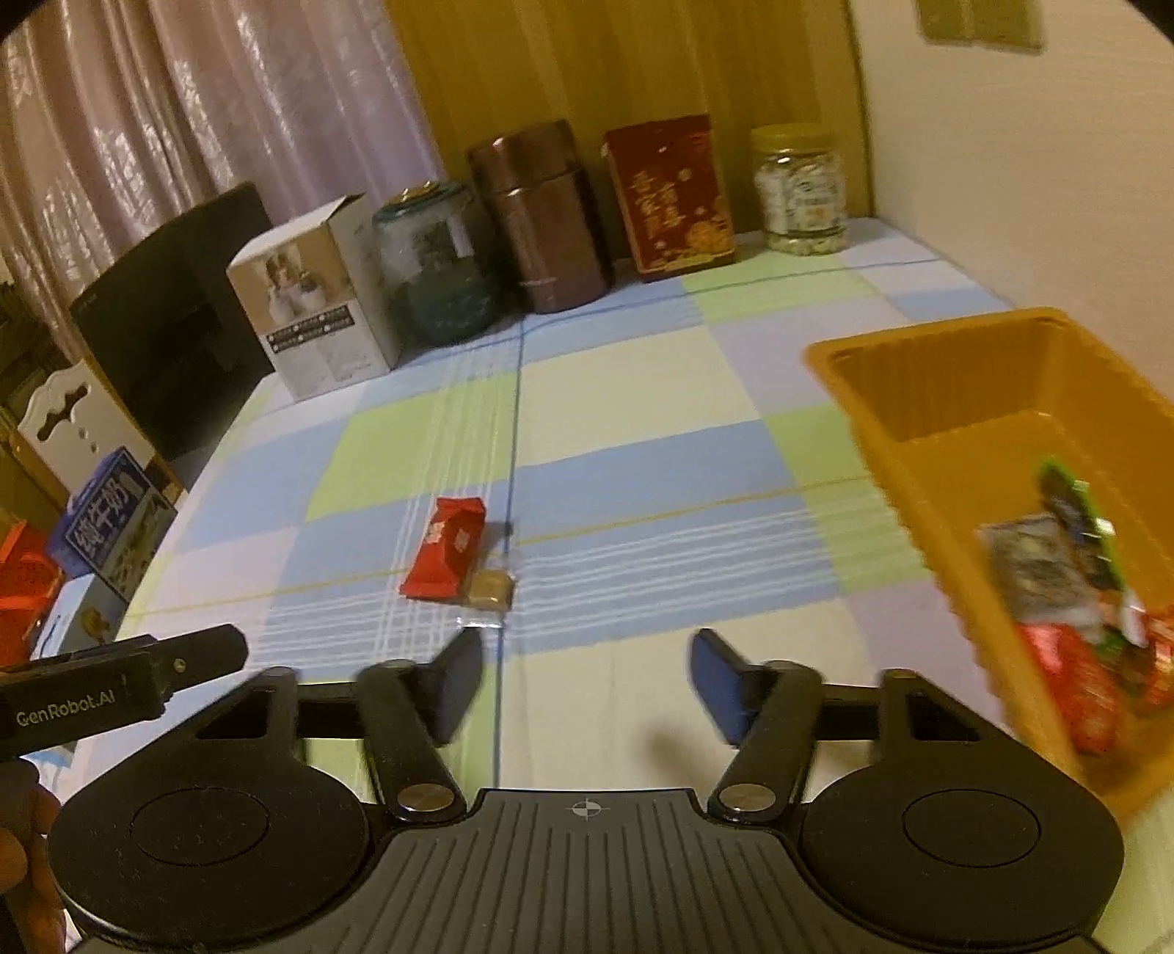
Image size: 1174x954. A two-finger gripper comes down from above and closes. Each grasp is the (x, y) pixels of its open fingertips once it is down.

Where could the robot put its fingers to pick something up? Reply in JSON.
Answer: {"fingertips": [[430, 620], [487, 500]]}

